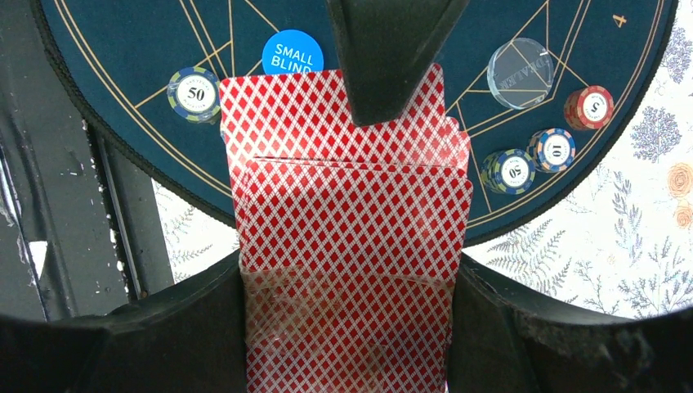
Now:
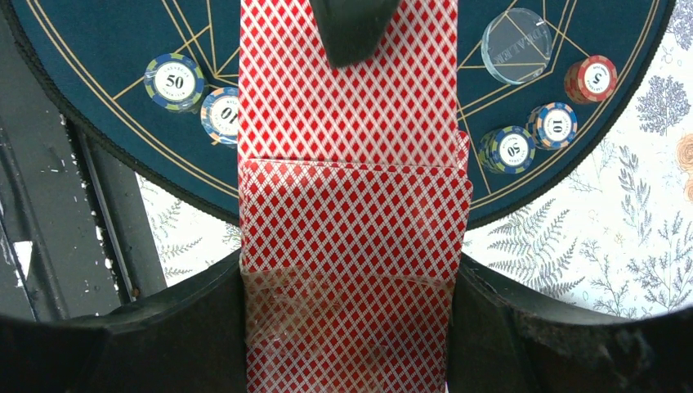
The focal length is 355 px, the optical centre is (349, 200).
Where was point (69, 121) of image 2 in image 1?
[90, 126]
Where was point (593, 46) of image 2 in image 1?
[592, 76]
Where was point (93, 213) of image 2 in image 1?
[108, 216]
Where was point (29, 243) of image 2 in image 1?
[45, 243]
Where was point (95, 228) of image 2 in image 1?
[109, 230]
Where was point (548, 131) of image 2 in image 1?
[548, 155]
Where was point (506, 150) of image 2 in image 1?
[508, 171]
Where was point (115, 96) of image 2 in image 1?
[137, 104]
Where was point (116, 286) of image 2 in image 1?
[126, 289]
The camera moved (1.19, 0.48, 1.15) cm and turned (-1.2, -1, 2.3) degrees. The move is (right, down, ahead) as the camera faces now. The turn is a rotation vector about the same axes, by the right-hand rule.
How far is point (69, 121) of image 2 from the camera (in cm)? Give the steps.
Same point in image 1: (90, 126)
Lens distortion: small
Without the rotation = (90, 126) rotated by (1.2, 1, -2.3) degrees = (95, 129)
Shift in x = 95 - 69 = 26 px
Pixels from centre = 95 - 349 = -254 px
Depth = (focal length * move right - pixels from centre * move ahead) / shift = (355 * 1.19 - (-254) * 1.15) / 26 = (422.45 - (-292.1)) / 26 = 714.55 / 26 = 27.5 cm
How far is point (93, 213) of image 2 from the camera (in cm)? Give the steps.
Same point in image 1: (108, 216)
Lens distortion: small
Without the rotation = (108, 216) rotated by (1.2, 1, -2.3) degrees = (118, 218)
Shift in x = 118 - 93 = 25 px
Pixels from centre = 118 - 349 = -231 px
Depth = (focal length * move right - pixels from centre * move ahead) / shift = (355 * 1.19 - (-231) * 1.15) / 25 = (422.45 - (-265.65)) / 25 = 688.1 / 25 = 27.5 cm
